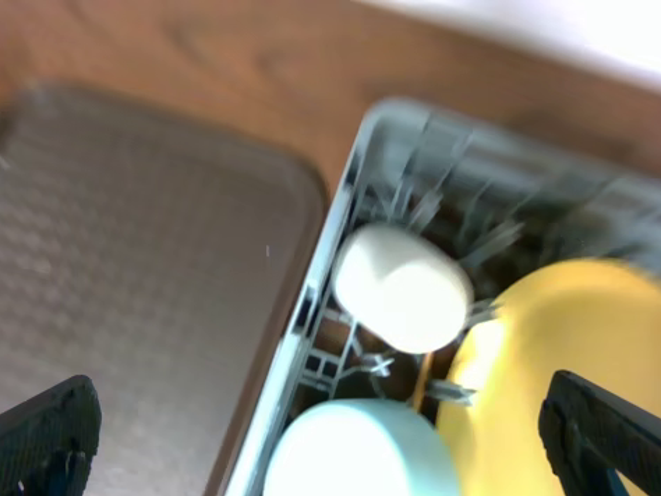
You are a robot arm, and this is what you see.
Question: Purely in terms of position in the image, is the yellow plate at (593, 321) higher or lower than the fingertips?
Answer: higher

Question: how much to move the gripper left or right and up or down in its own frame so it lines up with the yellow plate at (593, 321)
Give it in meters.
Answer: right by 0.161 / down by 0.074

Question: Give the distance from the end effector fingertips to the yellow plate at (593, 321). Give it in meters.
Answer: 0.230

